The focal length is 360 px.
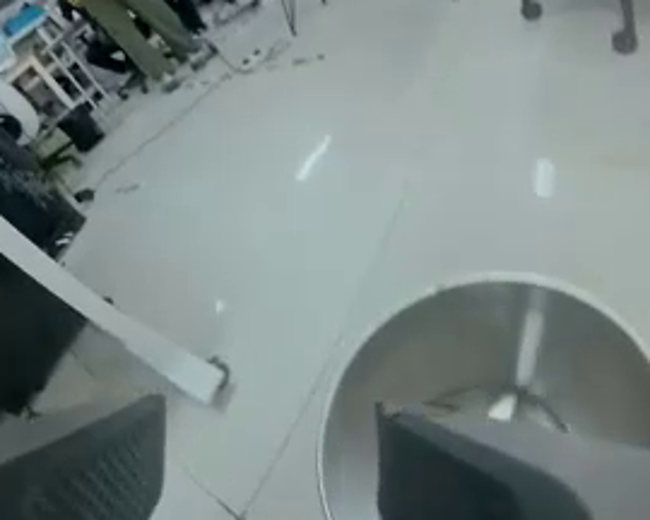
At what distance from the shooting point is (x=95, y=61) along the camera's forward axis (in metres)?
2.490

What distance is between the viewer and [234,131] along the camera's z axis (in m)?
1.311

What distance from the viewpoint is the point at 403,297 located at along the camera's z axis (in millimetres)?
636

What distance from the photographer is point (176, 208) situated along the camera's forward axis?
3.685ft

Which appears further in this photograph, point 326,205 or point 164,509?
point 326,205

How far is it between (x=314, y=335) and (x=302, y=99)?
93.0 cm

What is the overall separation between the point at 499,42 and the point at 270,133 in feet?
2.655

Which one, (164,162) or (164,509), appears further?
(164,162)

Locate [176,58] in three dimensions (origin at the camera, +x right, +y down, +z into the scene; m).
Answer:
(-1.008, -1.406, 2.162)

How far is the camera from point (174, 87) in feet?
6.907

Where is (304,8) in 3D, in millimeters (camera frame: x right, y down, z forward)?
(-95, -1700, 2128)

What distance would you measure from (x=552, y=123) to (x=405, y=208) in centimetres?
39.2

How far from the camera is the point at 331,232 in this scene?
31.29 inches

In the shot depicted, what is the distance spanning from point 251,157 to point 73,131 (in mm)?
1777

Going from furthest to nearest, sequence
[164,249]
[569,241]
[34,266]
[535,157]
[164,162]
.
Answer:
[164,162] > [164,249] > [535,157] > [569,241] > [34,266]

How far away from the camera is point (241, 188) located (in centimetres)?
103.7

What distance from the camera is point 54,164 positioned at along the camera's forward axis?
203.1 centimetres

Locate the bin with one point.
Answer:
(497, 374)
